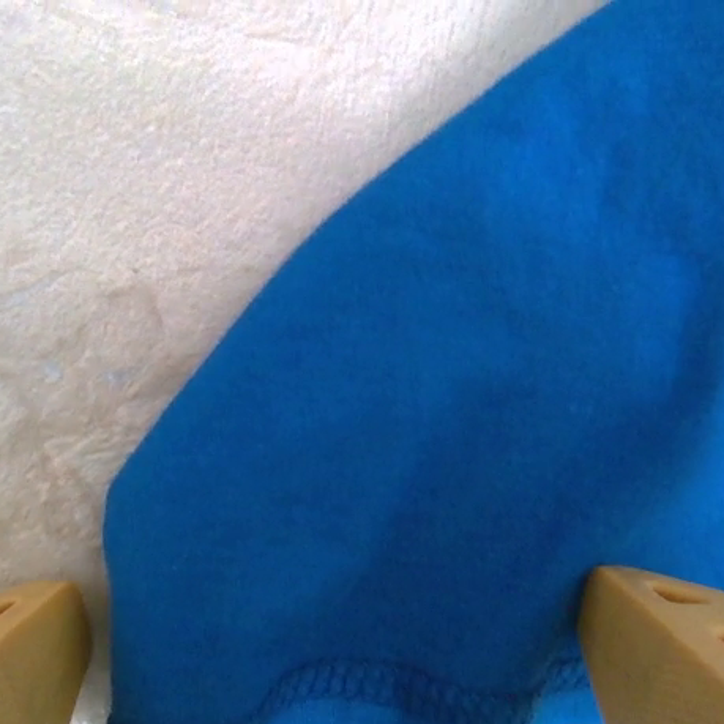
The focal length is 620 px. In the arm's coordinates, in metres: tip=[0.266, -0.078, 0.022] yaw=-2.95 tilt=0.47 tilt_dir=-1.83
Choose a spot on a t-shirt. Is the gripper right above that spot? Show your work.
T-shirt: at (500, 393)
Spot straight below the gripper: (326, 598)
Error right in the picture ≈ 0.027 m
Error up in the picture ≈ 0.031 m
Picture right, in the arm's axes = (cos(yaw), sin(yaw)) = (cos(-2.95), sin(-2.95)) = (-0.982, -0.190)
Picture up, in the arm's axes = (-sin(yaw), cos(yaw)) = (0.190, -0.982)
Move = error right × picture right + error up × picture up = 0.027 × (-0.982, -0.190) + 0.031 × (0.190, -0.982) = (-0.021, -0.036) m
Goal = tip + move = (0.266, -0.078) + (-0.021, -0.036) = (0.245, -0.114) m
Distance to move = √((-0.021)² + (-0.036)²) = 0.042 m
Lined up (within 0.02 m)? 0.042 ≥ 0.02, so no
